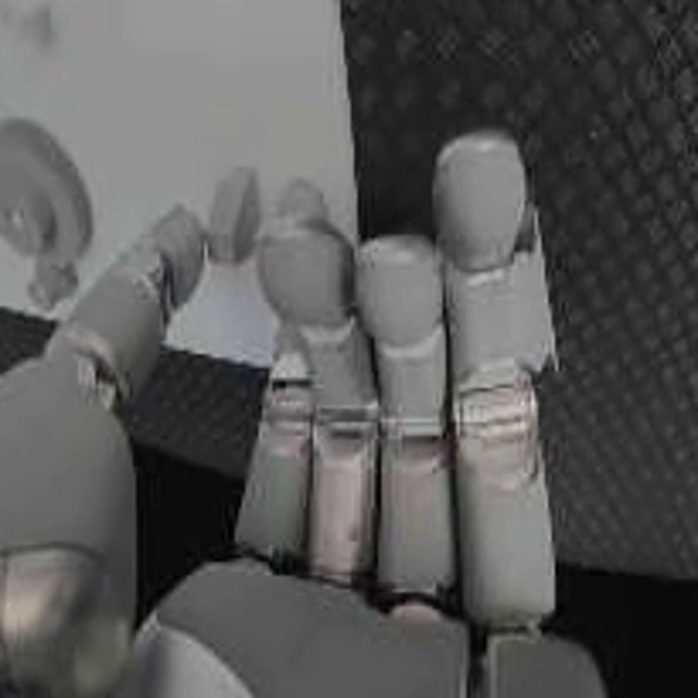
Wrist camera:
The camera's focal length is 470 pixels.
The z-distance from the camera to the spot at pixel (485, 8) is 10.4 centimetres.
Measured from the camera, the spot at pixel (243, 229) sits behind the spot at pixel (577, 18) by 3.7 centimetres.
Taking depth into account, the spot at pixel (485, 8) and the spot at pixel (243, 229) are 8.5 centimetres apart.
The camera sees the spot at pixel (509, 83) at a depth of 11.4 centimetres.
